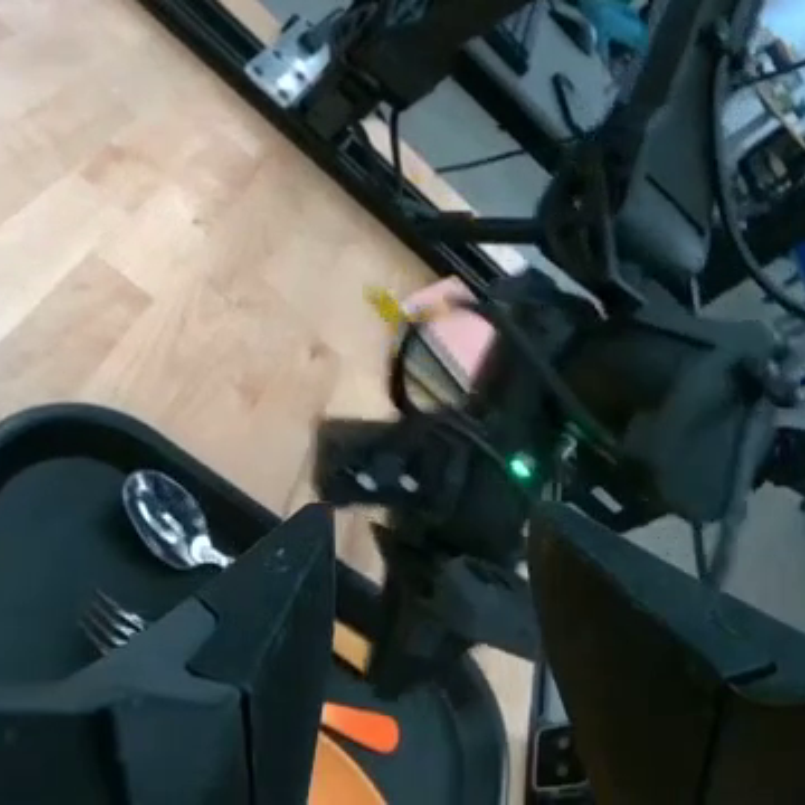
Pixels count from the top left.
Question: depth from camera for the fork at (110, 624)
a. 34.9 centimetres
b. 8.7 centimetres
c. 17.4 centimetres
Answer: a

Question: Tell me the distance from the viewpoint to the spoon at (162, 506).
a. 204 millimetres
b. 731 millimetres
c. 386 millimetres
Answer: c

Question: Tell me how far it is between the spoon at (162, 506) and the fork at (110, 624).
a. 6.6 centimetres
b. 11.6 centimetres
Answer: a

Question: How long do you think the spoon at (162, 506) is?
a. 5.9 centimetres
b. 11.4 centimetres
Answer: a

